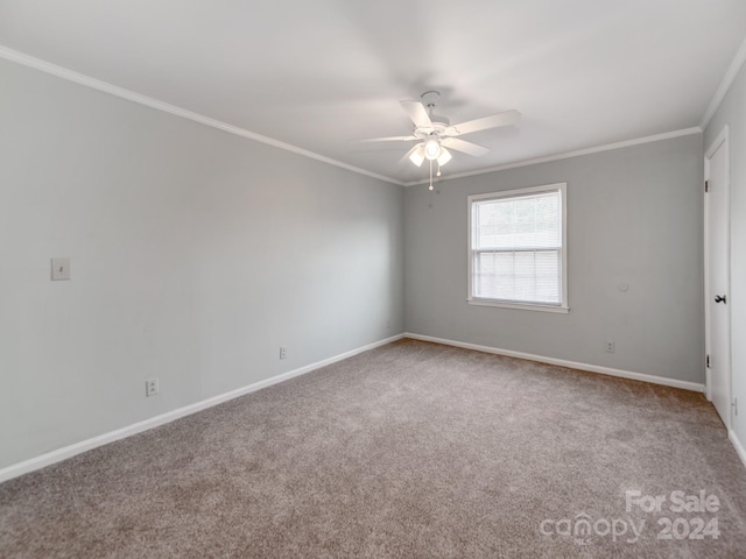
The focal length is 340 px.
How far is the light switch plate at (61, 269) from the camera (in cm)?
219.7
